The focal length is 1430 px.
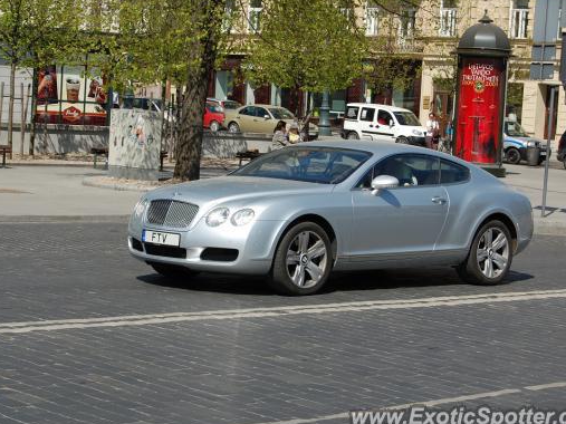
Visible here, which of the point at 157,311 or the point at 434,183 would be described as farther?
the point at 434,183

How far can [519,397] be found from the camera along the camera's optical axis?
340 inches

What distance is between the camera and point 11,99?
1375 inches

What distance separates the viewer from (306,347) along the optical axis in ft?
33.2

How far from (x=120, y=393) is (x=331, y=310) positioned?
4.16 meters

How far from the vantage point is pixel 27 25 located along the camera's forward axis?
37028mm

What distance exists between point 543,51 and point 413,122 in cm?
3371

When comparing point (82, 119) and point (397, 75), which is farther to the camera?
point (397, 75)

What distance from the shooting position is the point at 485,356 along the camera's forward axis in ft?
33.4

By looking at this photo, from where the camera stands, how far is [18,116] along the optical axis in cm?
4183

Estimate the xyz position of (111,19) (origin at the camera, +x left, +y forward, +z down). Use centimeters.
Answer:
(483, 4018, -541)

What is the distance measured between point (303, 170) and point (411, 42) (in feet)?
186

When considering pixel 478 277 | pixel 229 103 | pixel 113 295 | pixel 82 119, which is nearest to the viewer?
pixel 113 295

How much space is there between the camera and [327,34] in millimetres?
40048

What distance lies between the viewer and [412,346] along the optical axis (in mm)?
10461

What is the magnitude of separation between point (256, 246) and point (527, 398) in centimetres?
430

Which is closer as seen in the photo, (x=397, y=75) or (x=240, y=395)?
(x=240, y=395)

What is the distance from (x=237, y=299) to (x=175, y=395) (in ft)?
14.1

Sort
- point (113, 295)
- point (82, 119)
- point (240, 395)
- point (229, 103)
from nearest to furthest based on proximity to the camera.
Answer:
point (240, 395), point (113, 295), point (82, 119), point (229, 103)

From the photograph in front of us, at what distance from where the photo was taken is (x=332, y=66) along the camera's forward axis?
154 ft

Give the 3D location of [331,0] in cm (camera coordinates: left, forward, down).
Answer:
(-102, 3043, -449)

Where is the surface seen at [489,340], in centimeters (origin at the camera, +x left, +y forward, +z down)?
(-157, 1094, 98)

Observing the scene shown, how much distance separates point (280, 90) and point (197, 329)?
65.9 m
